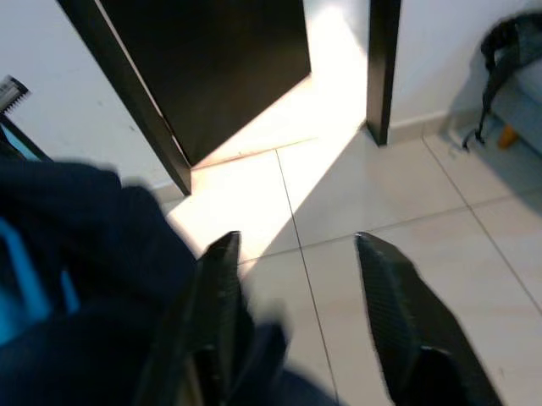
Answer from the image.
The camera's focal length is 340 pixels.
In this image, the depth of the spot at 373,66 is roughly 1.149m.
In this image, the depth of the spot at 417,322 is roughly 0.071m.
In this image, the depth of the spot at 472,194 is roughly 1.064m.
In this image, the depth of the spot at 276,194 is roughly 1.242m.
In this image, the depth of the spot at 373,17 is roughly 1.071m.
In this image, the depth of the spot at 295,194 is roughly 1.229m.
